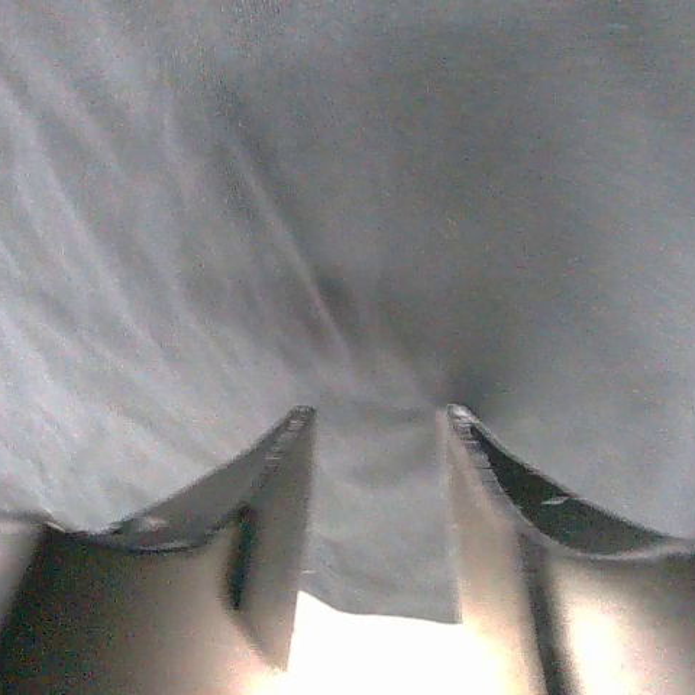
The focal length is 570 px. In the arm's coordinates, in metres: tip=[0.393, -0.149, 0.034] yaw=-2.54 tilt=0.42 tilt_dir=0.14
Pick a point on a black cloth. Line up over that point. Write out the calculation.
Black cloth: pixel (194, 217)
Where the gripper would land: (391, 395)
Offset right in the picture ~ -0.051 m
Offset up in the picture ~ 0.046 m
Picture right, in the arm's axes = (cos(yaw), sin(yaw)) = (cos(-2.54), sin(-2.54)) = (-0.824, -0.566)
Picture up, in the arm's axes = (-sin(yaw), cos(yaw)) = (0.566, -0.824)
Move = offset right * picture right + offset up * picture up = -0.051 * (-0.824, -0.566) + 0.046 * (0.566, -0.824) = (0.068, -0.009) m
Goal = tip + move = (0.393, -0.149) + (0.068, -0.009) = (0.461, -0.158) m
Length of the move = sqrt(0.068**2 + (-0.009)**2) = 0.069 m
Lined up already (within 0.02 m)? 0.069 >= 0.02, so no
